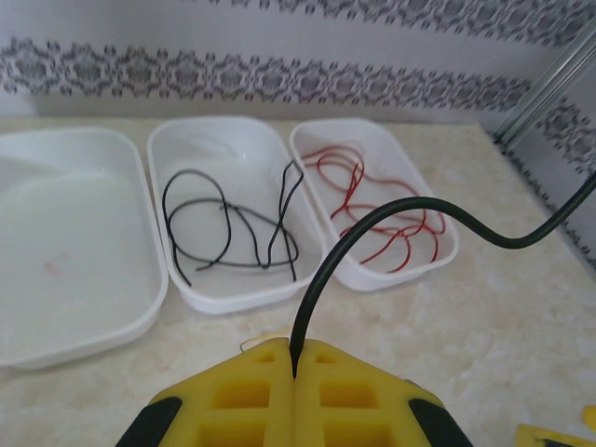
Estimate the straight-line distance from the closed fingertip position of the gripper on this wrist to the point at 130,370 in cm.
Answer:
30.3

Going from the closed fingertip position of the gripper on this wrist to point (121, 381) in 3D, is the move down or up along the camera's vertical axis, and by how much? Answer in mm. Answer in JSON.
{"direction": "down", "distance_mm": 107}

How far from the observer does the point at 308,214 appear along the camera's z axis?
1.343ft

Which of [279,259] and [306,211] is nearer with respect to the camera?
[306,211]

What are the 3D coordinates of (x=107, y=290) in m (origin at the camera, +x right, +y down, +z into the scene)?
(-0.187, 0.065, 0.370)

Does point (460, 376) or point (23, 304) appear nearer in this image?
point (23, 304)

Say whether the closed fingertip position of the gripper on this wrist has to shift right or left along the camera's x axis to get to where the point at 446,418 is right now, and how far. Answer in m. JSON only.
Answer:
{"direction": "right", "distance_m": 0.024}

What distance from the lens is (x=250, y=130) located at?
0.479 meters

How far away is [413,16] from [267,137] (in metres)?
0.266

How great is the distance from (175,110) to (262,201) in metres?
0.193

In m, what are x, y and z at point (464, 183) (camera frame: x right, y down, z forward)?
(0.288, -0.071, 0.610)

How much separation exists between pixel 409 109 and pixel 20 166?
0.582 m

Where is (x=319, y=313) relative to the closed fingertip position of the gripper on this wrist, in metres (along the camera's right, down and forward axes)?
(0.031, 0.064, 0.322)

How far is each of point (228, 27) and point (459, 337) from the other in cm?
47.4

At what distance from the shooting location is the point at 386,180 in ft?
1.779

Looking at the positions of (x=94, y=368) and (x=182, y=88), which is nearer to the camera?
(x=94, y=368)

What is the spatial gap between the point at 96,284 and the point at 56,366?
0.082m

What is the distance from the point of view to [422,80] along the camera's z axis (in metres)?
0.601

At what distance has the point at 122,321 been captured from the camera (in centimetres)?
35.6

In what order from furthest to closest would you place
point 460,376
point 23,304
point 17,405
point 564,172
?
1. point 564,172
2. point 460,376
3. point 23,304
4. point 17,405

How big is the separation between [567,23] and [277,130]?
0.491 m

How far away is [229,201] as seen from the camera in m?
0.470

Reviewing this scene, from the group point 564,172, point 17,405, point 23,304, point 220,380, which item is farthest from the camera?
point 564,172

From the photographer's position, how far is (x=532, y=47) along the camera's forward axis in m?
0.599

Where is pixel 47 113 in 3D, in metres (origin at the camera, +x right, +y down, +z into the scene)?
(-0.324, -0.151, 0.481)

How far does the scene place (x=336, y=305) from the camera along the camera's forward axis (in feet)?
1.395

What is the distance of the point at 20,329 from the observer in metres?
0.332
